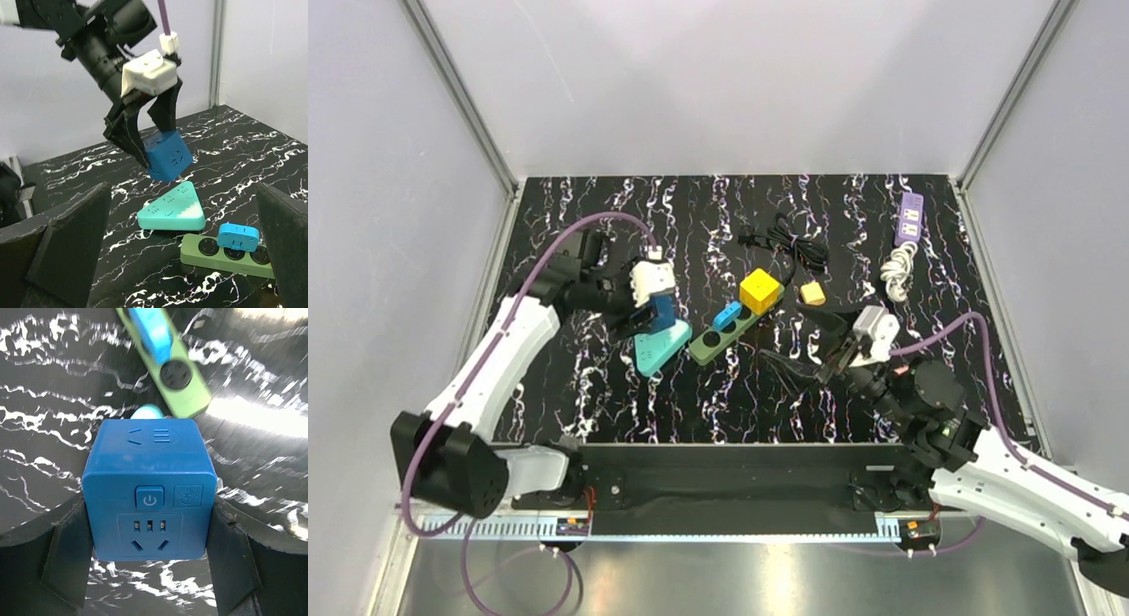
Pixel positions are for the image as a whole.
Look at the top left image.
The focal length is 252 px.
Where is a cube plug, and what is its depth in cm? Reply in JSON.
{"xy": [167, 156], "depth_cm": 38.3}
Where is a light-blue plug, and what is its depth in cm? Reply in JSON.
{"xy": [237, 235], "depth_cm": 39.9}
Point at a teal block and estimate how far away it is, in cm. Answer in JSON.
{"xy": [173, 209], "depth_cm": 49.9}
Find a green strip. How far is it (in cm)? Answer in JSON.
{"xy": [208, 251], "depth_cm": 43.4}
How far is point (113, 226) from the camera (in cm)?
51.4
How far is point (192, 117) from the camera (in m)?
0.924
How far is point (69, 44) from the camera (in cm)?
33.8
